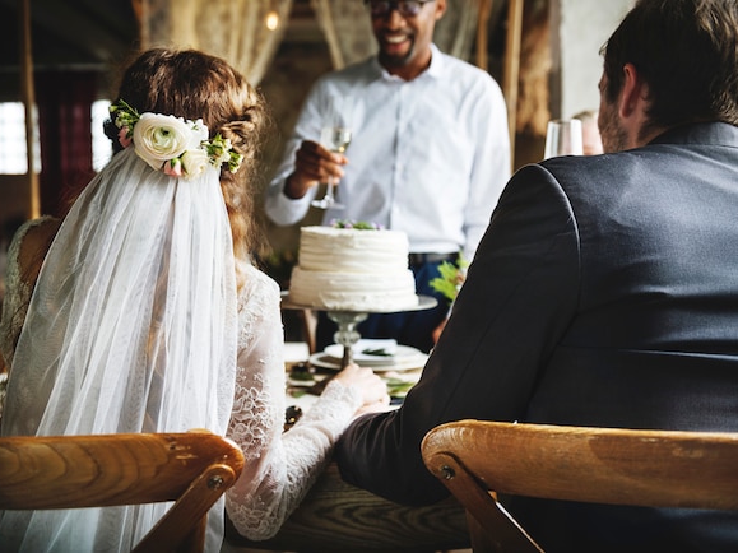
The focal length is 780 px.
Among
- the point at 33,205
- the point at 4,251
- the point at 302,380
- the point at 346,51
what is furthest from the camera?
the point at 4,251

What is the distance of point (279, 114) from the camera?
10579mm

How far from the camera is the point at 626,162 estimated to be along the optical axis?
1237mm

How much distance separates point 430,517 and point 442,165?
225 cm

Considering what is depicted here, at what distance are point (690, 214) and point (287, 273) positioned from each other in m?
6.03

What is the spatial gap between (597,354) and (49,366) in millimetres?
896

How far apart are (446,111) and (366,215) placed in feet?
1.98

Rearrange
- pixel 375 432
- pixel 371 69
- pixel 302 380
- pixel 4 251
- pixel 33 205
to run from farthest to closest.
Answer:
pixel 4 251
pixel 33 205
pixel 371 69
pixel 302 380
pixel 375 432

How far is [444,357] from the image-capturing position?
4.08 feet

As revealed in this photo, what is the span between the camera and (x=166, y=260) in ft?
4.38

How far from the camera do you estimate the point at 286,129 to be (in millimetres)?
10580

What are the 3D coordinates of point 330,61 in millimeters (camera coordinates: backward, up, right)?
(-10583, 2918, -520)

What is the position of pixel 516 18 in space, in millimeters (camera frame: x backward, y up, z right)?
(-4896, 1620, 928)

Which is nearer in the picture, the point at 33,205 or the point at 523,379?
the point at 523,379

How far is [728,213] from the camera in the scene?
1217mm

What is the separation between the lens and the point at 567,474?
970mm

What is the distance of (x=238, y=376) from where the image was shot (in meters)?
1.41

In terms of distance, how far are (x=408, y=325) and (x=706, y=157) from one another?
196cm

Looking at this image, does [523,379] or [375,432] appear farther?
[375,432]

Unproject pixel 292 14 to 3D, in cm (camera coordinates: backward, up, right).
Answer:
(-932, 313, -91)

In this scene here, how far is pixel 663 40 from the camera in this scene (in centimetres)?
132

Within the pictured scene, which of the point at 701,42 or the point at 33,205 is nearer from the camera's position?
the point at 701,42

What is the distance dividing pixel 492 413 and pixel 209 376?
48 centimetres
